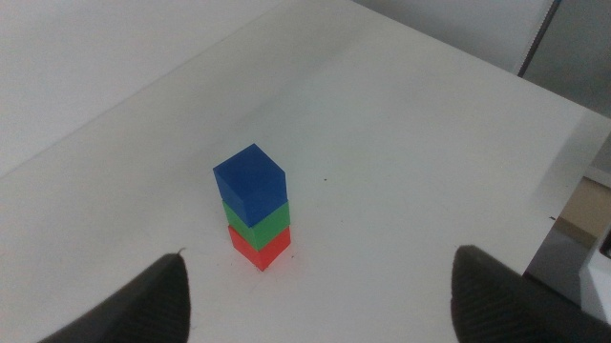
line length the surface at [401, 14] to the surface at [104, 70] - 0.646 m
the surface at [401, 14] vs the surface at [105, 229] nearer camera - the surface at [105, 229]
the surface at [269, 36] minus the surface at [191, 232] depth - 0.225 m
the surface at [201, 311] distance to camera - 0.487 m
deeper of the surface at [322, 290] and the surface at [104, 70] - the surface at [104, 70]
